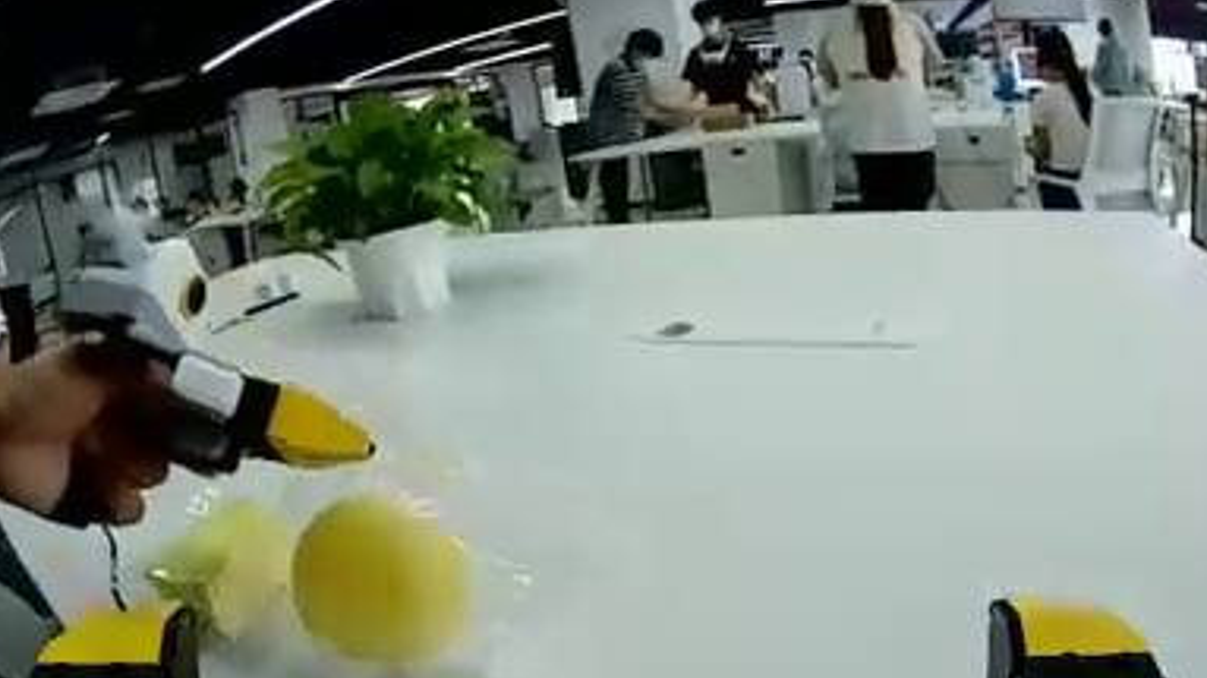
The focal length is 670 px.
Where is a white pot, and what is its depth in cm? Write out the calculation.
Location: (395, 269)
Edge pixels: (357, 287), (446, 262)
Size in the image = √((446 − 357)² + (287 − 262)²) = 92 px
Physical size ≈ 13.6 cm
Distance = focal length × physical size ÷ size in the image = 670 × 13.6 ÷ 92 = 99.0 cm
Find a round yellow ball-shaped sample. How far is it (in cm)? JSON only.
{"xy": [382, 584], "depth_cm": 25.9}
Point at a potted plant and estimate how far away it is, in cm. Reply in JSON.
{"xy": [376, 190], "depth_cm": 85.0}
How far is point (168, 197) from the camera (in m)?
5.285
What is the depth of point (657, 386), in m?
0.577
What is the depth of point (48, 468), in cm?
23.7
